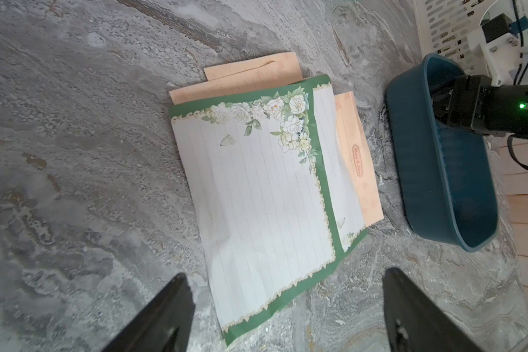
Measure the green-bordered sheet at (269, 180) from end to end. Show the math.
Actual span ~ 16.6 cm
Opposite edges: (249, 93), (296, 294)
Span in the image = sqrt((296 - 249)**2 + (294 - 93)**2) = 206 px
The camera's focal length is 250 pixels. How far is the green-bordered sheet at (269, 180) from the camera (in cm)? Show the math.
Depth = focal length * actual span / span in the image = 250 * 16.6 / 206 = 20.1 cm
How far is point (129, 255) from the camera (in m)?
0.16
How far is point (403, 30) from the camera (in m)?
0.43
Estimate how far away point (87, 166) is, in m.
0.15
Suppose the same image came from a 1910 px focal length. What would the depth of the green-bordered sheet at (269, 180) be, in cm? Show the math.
Depth = focal length * actual span / span in the image = 1910 * 16.6 / 206 = 153.9 cm
